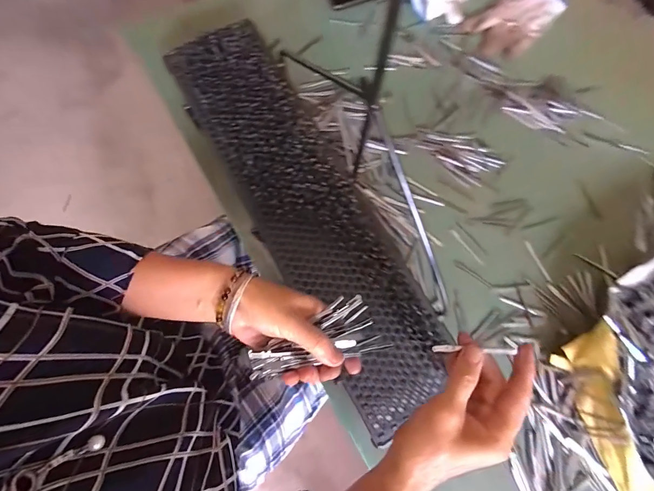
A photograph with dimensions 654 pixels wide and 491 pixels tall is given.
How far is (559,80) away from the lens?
1.844 ft

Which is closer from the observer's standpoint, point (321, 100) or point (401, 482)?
point (401, 482)

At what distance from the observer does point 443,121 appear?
1.797 feet

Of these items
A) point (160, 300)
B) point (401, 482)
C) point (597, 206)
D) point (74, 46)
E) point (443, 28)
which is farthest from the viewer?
point (74, 46)

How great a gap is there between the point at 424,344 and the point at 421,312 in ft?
0.12

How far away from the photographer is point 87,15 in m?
1.35

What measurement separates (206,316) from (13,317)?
5.46 inches

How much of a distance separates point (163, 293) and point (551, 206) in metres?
0.56

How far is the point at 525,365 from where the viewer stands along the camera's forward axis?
266 millimetres

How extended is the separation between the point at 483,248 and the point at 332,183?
25.8 centimetres

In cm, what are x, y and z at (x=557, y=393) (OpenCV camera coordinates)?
(31.4, 20.1, 44.6)

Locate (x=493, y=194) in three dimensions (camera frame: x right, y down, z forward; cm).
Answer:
(26.5, -8.1, 52.2)

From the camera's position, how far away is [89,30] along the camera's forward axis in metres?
1.37

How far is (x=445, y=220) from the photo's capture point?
50.8cm

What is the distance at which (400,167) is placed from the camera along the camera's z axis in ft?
1.71

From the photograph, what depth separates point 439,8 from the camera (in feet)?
1.93

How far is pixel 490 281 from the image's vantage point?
0.49 m

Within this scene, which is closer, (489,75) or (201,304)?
(201,304)

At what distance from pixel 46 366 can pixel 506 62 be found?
0.74 meters

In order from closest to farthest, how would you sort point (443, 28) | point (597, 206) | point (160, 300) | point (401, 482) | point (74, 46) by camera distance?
point (401, 482), point (160, 300), point (597, 206), point (443, 28), point (74, 46)

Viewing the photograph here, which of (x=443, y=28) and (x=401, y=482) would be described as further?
(x=443, y=28)

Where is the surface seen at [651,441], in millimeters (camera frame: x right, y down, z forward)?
(412, 249, 417)

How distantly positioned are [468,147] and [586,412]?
16.06 inches
